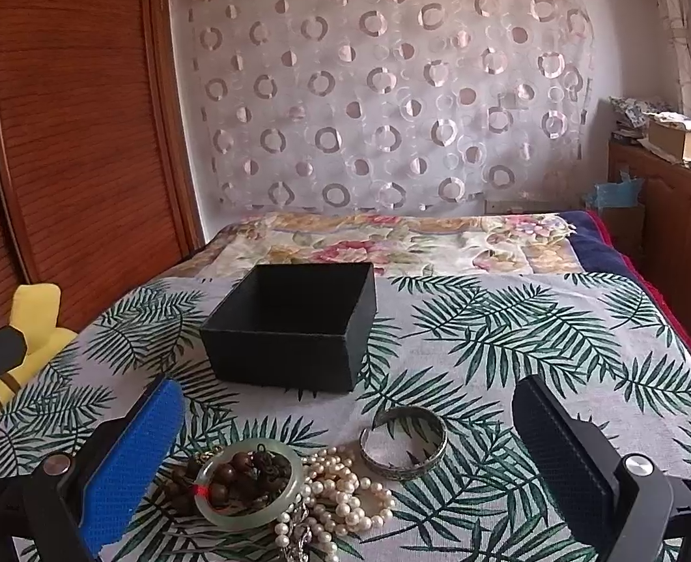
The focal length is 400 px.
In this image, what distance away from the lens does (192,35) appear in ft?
6.400

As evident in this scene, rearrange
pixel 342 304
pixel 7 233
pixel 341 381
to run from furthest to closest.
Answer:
pixel 7 233
pixel 342 304
pixel 341 381

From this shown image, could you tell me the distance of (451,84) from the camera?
186.8 centimetres

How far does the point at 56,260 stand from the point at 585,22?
2522mm

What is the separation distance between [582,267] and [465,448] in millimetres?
1009

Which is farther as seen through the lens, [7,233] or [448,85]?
[448,85]

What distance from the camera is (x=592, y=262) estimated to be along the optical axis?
1.043 meters

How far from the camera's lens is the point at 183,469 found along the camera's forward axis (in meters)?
0.240

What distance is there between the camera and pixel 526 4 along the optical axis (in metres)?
1.562

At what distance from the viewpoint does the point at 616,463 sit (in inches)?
2.43

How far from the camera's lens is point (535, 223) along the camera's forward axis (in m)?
1.351

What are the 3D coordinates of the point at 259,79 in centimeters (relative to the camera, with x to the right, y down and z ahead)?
(-48.9, -113.1, 203.0)

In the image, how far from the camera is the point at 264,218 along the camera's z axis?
1.590 metres

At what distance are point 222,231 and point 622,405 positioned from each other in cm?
152.8

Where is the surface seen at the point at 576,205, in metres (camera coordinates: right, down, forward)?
(1.302, -0.420, 1.971)

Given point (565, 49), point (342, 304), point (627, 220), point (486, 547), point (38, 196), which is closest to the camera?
point (486, 547)

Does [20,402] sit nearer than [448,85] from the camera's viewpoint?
Yes

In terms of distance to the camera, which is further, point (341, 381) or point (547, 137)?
point (547, 137)

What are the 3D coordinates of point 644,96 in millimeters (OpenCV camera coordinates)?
(1680, -1016, 1606)

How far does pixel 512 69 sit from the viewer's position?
174.6 centimetres

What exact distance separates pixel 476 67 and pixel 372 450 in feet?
6.794

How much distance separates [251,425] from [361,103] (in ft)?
6.634

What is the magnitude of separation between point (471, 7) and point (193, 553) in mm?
2267
